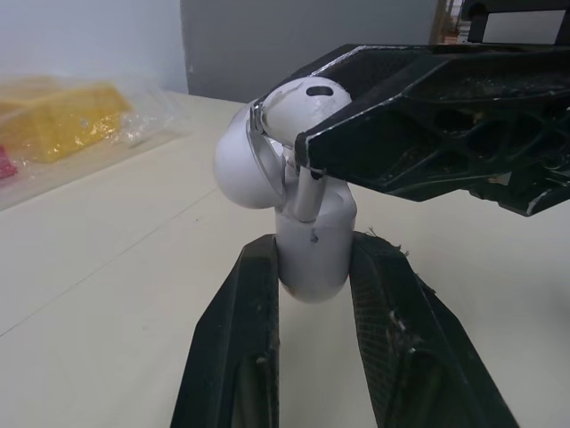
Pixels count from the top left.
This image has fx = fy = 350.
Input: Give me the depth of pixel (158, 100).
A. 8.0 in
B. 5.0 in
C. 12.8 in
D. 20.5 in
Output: D
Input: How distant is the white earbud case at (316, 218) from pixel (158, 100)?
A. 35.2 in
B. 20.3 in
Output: B
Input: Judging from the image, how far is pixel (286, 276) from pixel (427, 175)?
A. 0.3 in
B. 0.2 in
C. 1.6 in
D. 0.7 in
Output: C
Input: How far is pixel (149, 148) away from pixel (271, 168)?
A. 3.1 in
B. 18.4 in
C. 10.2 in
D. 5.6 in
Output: B
